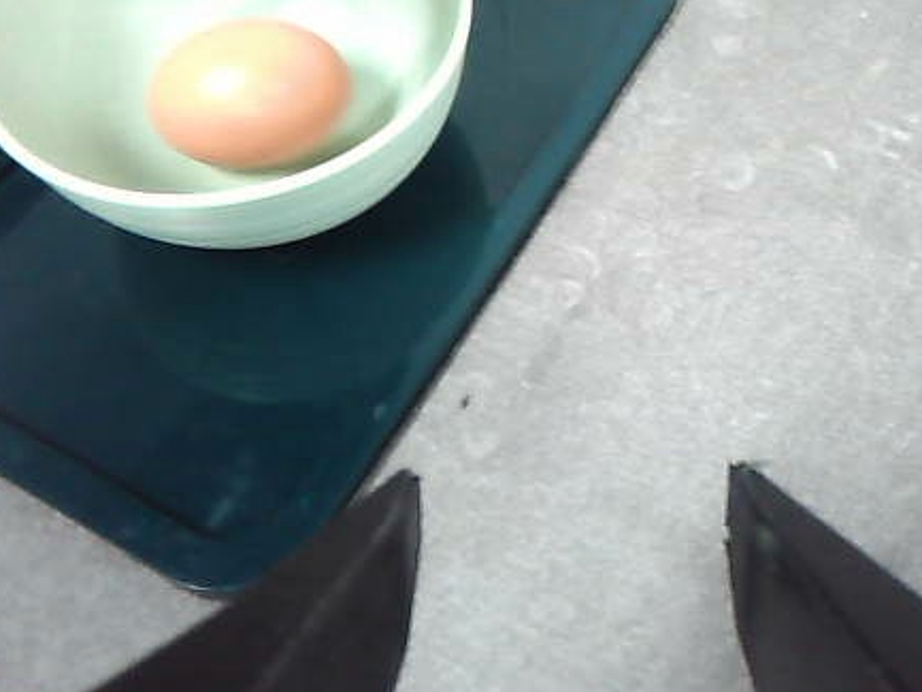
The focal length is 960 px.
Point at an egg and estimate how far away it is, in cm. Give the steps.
Pixel: (250, 90)
Opposite edges: (150, 94), (348, 94)
Apparent span = 348 - 150 = 198 px
Real span ≈ 5.5 cm
Depth = focal length * real span / apparent span = 960 * 5.5 / 198 = 26.7 cm
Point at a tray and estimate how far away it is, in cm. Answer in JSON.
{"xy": [194, 399], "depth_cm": 26.7}
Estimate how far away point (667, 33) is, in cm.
34.7
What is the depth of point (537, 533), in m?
0.253
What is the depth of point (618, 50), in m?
0.333
